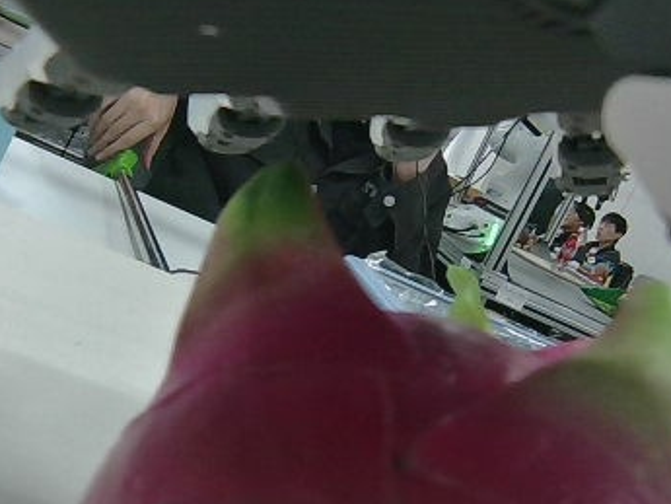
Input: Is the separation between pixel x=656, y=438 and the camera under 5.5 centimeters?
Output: Nope.
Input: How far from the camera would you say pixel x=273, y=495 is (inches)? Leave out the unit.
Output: 4.2
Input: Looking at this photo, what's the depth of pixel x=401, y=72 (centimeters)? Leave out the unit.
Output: 10.1
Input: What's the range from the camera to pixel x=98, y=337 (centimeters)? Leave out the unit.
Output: 35.8
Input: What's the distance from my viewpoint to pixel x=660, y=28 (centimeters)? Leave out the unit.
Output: 7.7
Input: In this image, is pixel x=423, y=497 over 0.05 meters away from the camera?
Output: Yep.
